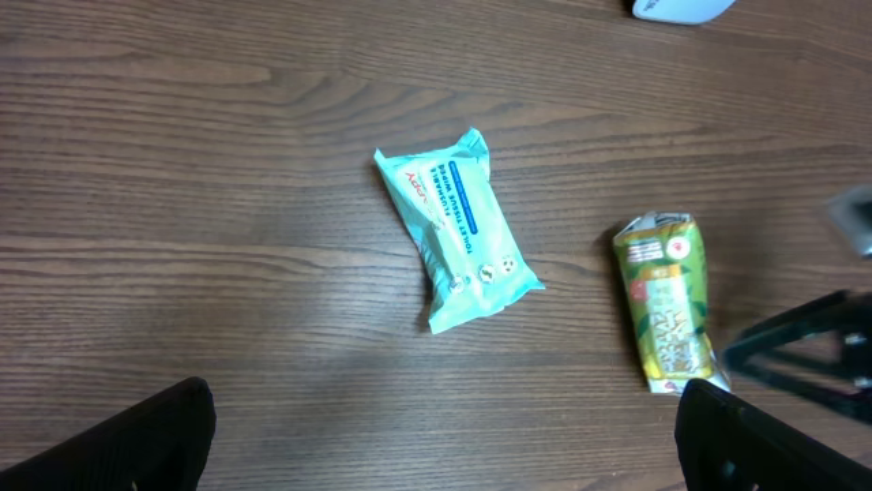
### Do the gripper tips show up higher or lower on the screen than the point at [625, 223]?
lower

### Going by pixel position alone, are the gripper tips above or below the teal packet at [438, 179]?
below

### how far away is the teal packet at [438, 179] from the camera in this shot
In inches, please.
11.3 in

